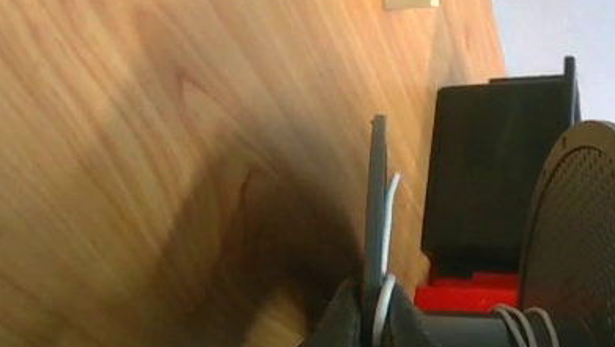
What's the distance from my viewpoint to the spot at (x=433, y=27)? It's 15.5 in away.
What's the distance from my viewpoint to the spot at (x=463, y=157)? It's 14.2 in away.
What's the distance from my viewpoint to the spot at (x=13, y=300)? It's 5.2 in away.
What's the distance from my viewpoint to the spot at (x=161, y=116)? It's 6.8 in away.
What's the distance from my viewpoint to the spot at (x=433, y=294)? It's 12.6 in away.
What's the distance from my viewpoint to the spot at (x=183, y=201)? It's 7.0 in away.
